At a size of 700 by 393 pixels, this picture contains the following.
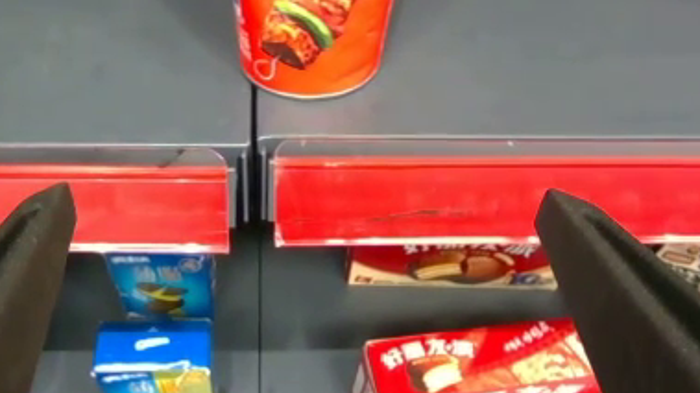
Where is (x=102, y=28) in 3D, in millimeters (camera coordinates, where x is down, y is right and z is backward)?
(-83, -121, -287)

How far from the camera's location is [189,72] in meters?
0.27

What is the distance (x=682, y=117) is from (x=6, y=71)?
0.30 metres

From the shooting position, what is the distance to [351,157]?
0.25m

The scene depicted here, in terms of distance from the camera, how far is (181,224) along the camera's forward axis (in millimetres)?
248

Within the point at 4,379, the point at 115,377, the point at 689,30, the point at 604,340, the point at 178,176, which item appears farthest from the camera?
the point at 115,377

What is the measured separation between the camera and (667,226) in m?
0.27

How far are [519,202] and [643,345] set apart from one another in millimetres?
168

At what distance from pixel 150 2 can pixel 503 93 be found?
0.18 metres

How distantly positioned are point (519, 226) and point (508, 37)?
93 mm

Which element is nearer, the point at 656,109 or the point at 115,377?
the point at 656,109

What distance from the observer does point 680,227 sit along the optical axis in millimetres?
273

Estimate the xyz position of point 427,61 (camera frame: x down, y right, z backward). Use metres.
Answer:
(-0.061, 0.034, -0.284)

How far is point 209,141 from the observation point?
245 mm

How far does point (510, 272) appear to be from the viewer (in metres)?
0.60

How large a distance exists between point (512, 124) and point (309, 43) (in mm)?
90

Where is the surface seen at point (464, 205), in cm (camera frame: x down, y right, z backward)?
(0.4, 4.6, -25.8)

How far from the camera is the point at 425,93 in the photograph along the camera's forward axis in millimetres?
270

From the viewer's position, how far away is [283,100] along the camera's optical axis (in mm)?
261

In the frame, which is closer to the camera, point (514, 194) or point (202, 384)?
point (514, 194)

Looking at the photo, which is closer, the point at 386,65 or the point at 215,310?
the point at 386,65

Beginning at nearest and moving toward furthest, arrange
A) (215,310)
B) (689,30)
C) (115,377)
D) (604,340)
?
(604,340) → (689,30) → (115,377) → (215,310)

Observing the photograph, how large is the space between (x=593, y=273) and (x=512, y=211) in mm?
154
